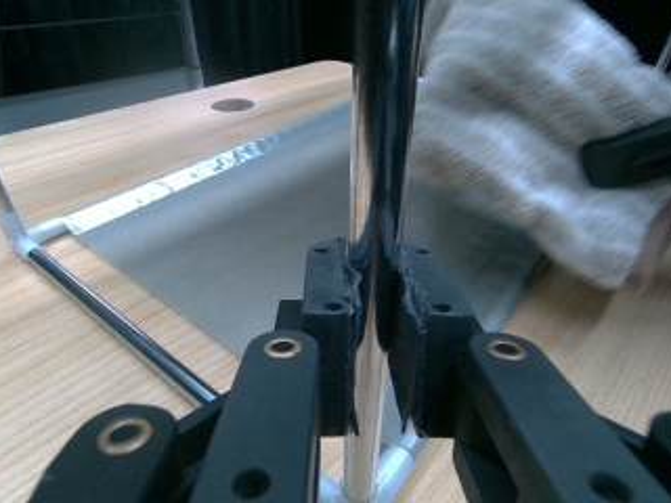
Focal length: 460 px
What's the length of the vector from the surface at x=51, y=74 to the surface at x=602, y=145?

186.8 cm

Give me the range from the camera to the towel located at x=518, y=158.

20.0 cm

I'd like the distance from the camera to the silver sheet located at x=235, y=242.

29.3 cm

